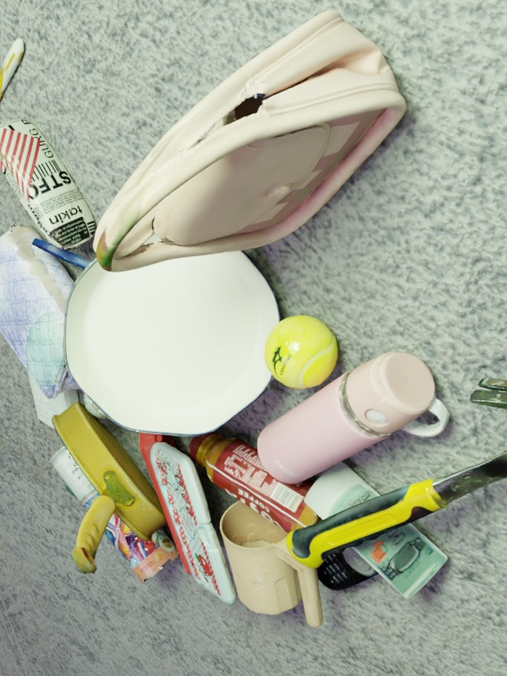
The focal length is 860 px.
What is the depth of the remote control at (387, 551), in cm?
81.8
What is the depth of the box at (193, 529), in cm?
101.6
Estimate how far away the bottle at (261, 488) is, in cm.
92.1
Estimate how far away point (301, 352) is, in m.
0.739
